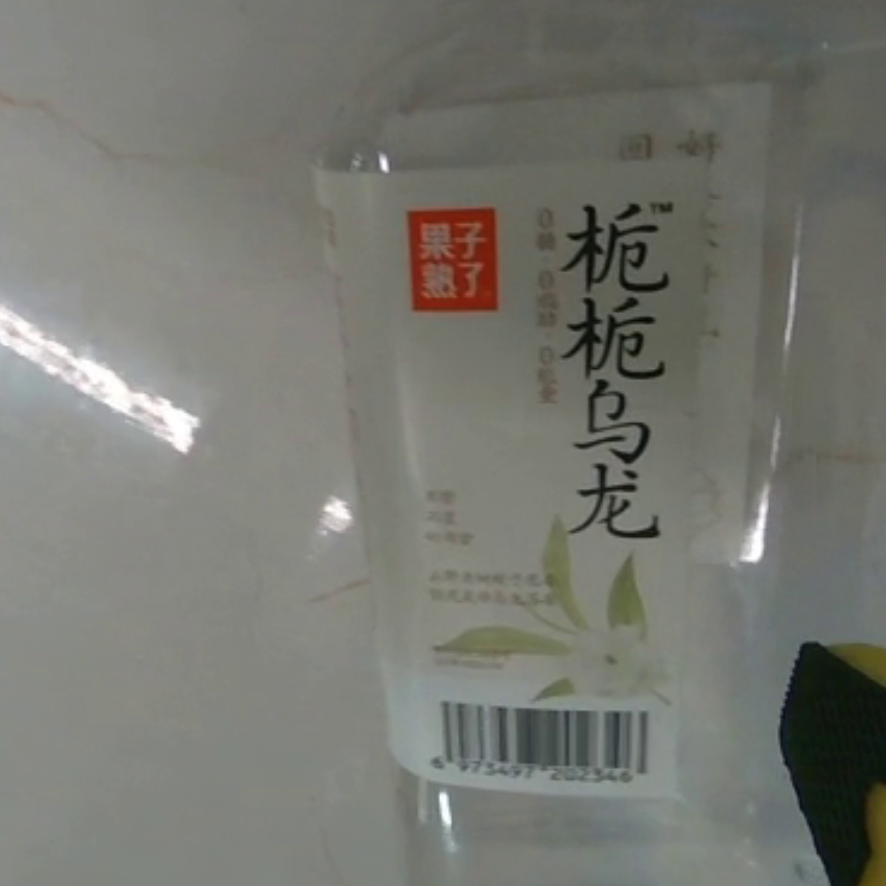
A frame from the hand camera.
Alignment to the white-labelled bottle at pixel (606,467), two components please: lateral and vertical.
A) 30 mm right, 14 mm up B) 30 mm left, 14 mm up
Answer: A) 30 mm right, 14 mm up
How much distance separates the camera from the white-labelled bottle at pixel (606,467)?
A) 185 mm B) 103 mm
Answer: B) 103 mm
